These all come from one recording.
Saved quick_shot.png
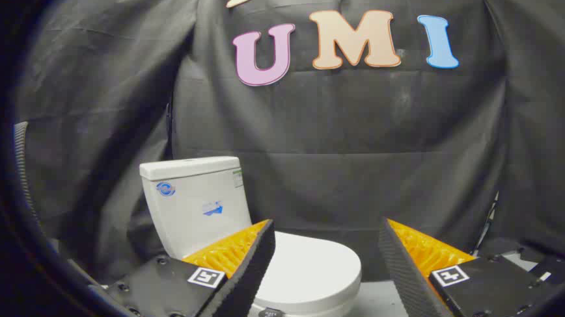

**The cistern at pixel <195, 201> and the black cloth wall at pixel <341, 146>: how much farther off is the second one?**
18.9 centimetres

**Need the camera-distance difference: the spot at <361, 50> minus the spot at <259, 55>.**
-14.6 centimetres

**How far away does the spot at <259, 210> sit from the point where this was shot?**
90.9 centimetres

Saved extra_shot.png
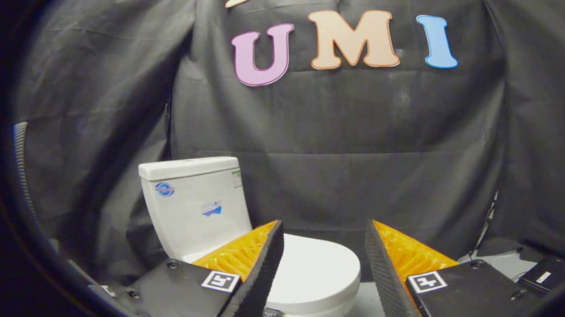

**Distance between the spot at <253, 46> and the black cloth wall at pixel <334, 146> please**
60.0 centimetres

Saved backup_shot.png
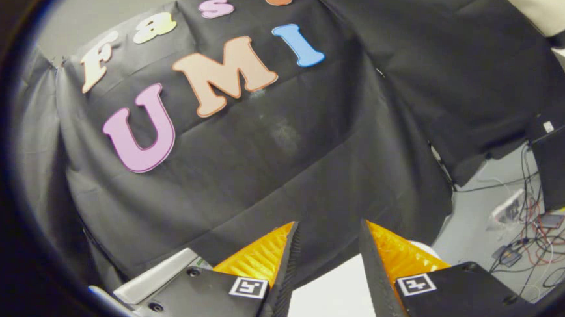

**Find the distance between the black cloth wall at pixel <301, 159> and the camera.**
75.0 centimetres

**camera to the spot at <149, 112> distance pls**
65.5 centimetres

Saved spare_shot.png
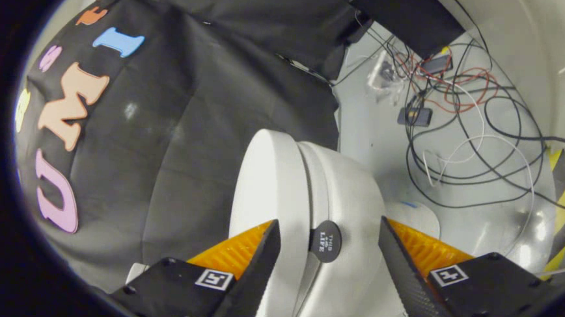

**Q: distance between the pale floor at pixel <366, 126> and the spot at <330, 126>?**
29.4 centimetres

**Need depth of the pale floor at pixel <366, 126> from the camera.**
69.6 centimetres

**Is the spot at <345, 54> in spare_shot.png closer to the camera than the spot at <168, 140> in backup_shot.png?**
no

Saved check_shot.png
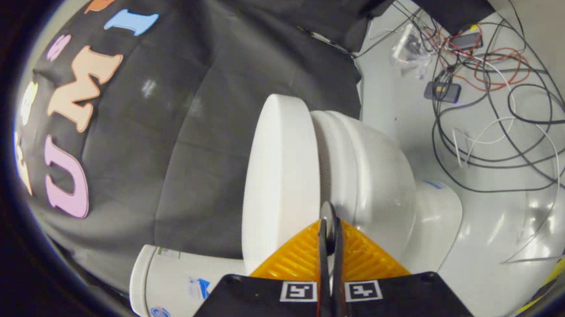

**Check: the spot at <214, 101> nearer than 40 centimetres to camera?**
no

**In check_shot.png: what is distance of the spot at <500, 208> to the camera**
20.9 centimetres

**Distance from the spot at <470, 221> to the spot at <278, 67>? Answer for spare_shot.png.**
101.3 centimetres

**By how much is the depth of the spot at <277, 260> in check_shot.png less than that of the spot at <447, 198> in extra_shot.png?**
55.2 centimetres

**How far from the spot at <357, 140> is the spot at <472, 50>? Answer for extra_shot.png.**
68.7 centimetres

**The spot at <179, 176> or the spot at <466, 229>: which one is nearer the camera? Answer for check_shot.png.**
the spot at <466, 229>

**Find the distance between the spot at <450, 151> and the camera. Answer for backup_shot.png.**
82.4 centimetres

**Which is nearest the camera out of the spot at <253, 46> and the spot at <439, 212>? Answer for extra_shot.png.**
the spot at <439, 212>

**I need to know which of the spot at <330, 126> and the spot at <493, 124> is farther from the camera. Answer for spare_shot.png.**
the spot at <330, 126>

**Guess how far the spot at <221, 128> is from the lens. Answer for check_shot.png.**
73.0 centimetres

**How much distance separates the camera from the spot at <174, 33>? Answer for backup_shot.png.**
72.4 centimetres

